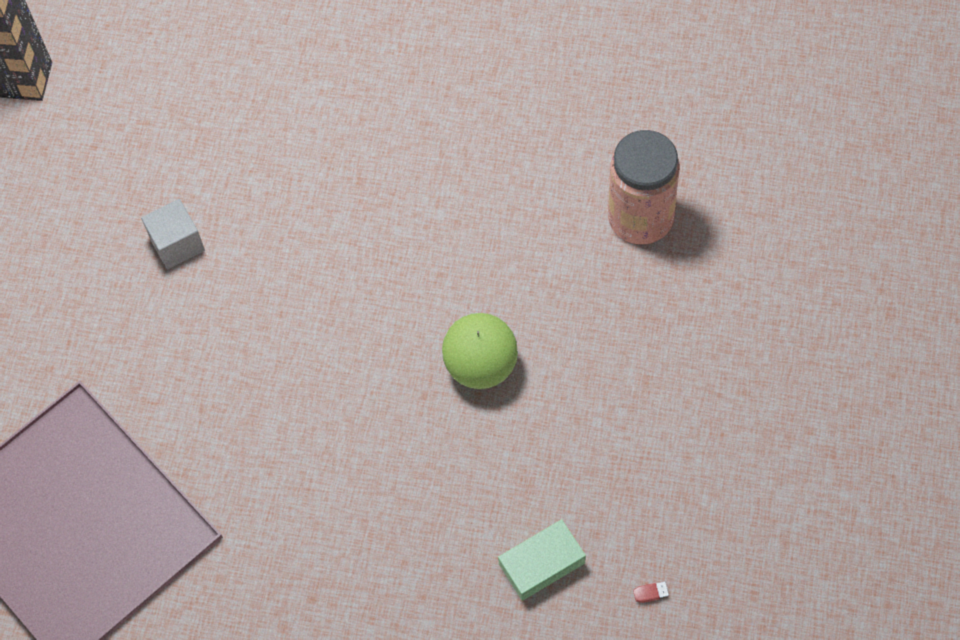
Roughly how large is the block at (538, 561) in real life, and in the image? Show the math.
True span ≈ 7.8 cm
Opposite edges: (509, 579), (575, 540)
Apparent span = √((575 − 509)² + (579 − 540)²) = 77 px
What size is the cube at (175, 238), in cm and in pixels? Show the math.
True span ≈ 6.3 cm
Opposite edges: (160, 208), (186, 259)
Apparent span = √((186 − 160)² + (259 − 208)²) = 57 px
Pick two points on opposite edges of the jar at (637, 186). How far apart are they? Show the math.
True span ≈ 7.1 cm
Opposite edges: (609, 185), (677, 188)
Apparent span = √((677 − 609)² + (188 − 185)²) = 68 px
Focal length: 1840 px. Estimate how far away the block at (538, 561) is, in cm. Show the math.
Depth = focal length × true span ÷ apparent span = 1840 × 7.8 ÷ 77 = 186.4 cm
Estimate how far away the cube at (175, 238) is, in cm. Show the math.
Depth = focal length × true span ÷ apparent span = 1840 × 6.3 ÷ 57 = 203.4 cm
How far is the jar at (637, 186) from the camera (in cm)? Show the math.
Depth = focal length × true span ÷ apparent span = 1840 × 7.1 ÷ 68 = 192.1 cm
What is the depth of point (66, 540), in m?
1.90
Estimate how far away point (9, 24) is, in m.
2.00
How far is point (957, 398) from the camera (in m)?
1.93
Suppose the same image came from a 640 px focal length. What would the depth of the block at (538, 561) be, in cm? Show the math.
Depth = focal length × true span ÷ apparent span = 640 × 7.8 ÷ 77 = 64.8 cm
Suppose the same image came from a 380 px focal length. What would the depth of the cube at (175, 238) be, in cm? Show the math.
Depth = focal length × true span ÷ apparent span = 380 × 6.3 ÷ 57 = 42.0 cm
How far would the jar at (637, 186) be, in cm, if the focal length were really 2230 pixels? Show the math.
Depth = focal length × true span ÷ apparent span = 2230 × 7.1 ÷ 68 = 232.8 cm
